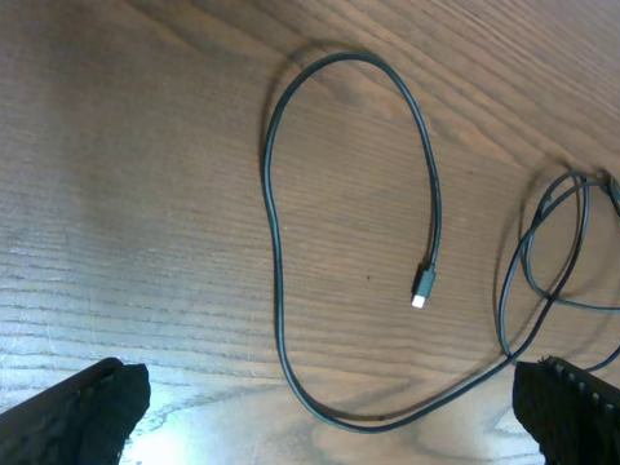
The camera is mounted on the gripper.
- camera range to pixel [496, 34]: 31.3cm
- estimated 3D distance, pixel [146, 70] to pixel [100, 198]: 6.8cm
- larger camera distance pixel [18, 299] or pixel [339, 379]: pixel [339, 379]
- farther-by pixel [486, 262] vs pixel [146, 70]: 12.3cm
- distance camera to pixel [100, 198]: 21.1cm
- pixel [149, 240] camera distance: 22.3cm
